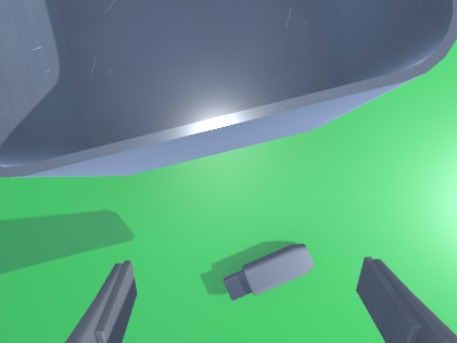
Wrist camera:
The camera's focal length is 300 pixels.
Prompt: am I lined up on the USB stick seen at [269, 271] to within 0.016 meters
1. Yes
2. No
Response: 2

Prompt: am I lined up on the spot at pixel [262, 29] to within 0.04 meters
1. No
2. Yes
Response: 1

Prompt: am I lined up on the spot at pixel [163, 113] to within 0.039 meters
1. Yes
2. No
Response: 2

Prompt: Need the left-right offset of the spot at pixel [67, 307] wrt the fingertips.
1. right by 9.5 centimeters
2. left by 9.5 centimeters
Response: 2

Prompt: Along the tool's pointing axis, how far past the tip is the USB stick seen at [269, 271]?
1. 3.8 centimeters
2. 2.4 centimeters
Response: 1

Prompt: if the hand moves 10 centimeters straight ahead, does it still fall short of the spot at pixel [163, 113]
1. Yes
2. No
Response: 2

